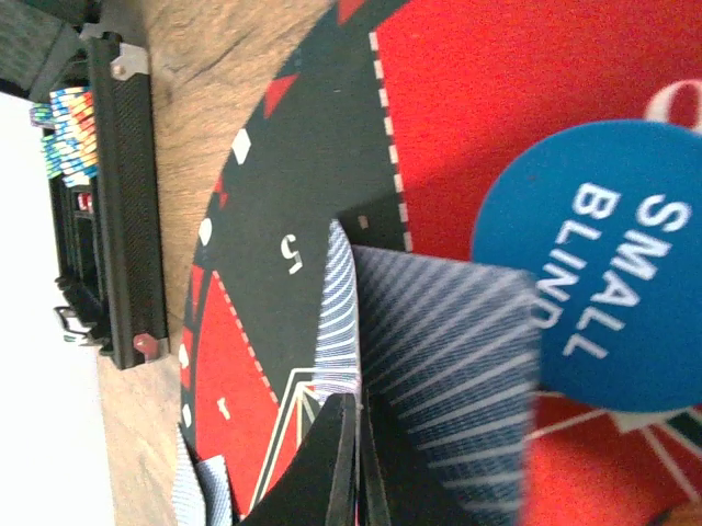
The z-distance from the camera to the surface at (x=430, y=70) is 10 centimeters.
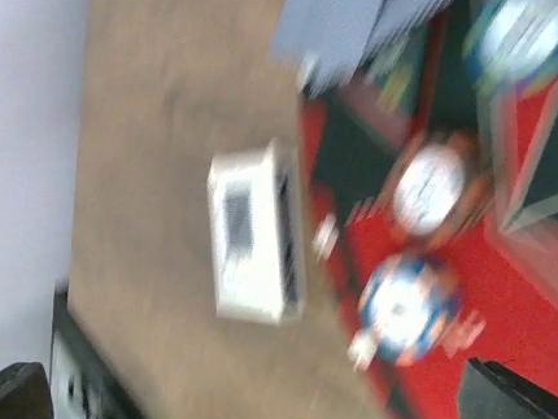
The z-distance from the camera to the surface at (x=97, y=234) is 54 centimeters.
